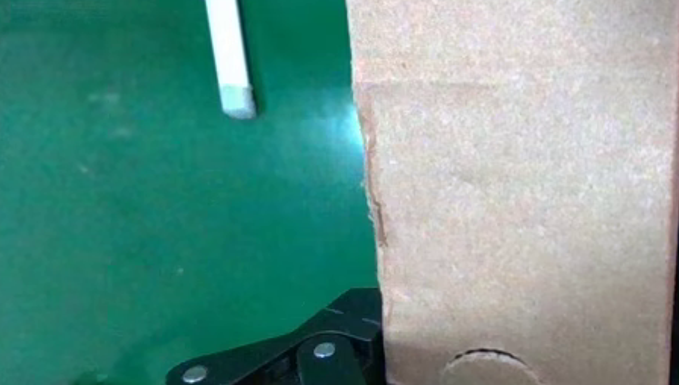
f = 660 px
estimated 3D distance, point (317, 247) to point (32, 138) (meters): 0.80
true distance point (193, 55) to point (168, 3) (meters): 0.10
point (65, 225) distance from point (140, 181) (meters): 0.32
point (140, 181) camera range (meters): 1.59
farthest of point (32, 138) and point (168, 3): point (32, 138)
